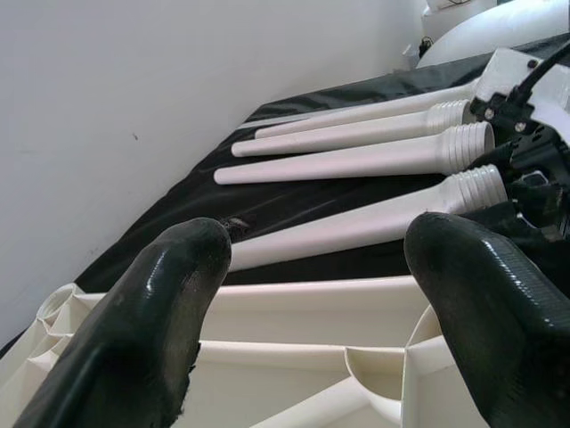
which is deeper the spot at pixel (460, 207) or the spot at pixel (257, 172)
The spot at pixel (257, 172)
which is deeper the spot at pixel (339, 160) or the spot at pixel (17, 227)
The spot at pixel (17, 227)
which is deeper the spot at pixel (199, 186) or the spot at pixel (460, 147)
The spot at pixel (199, 186)
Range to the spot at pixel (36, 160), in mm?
500 mm
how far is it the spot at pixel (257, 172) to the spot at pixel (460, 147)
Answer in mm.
264 mm
